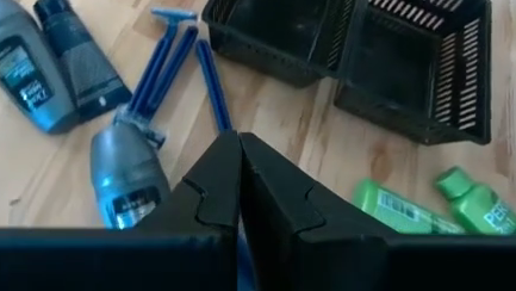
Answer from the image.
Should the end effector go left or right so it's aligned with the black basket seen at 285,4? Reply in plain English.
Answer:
Hmm, right.
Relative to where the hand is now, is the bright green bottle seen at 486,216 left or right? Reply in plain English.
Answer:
right
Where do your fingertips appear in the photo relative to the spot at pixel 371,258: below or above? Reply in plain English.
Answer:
The fingertips appear above the spot at pixel 371,258 in the photo.
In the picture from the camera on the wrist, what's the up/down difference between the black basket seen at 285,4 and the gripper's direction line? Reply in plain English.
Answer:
I'd say 0.5 centimetres up.
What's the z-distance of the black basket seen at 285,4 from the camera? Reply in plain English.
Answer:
It's roughly 36.8 centimetres from the lens.
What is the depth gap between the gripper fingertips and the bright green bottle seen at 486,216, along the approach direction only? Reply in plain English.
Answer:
About 13.3 centimetres.
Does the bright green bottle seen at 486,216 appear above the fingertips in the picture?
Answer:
No.
